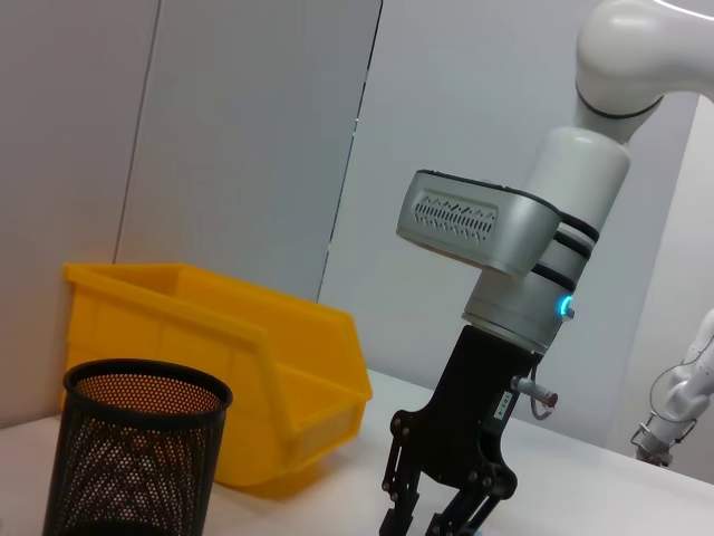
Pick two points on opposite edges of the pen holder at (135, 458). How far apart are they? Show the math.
True size ≈ 7.6 cm
Edge pixels: (57, 442), (215, 464)
Size in the image = sqrt((215 - 57)^2 + (464 - 442)^2) = 160 px
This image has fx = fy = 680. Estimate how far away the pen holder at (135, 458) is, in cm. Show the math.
Distance from the camera = focal length * true size / size in the image = 680 * 7.6 / 160 = 32.3 cm
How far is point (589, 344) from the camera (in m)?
0.822
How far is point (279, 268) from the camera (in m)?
0.830
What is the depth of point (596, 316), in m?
0.818
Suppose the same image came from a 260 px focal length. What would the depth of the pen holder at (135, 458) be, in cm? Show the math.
Distance from the camera = focal length * true size / size in the image = 260 * 7.6 / 160 = 12.3 cm
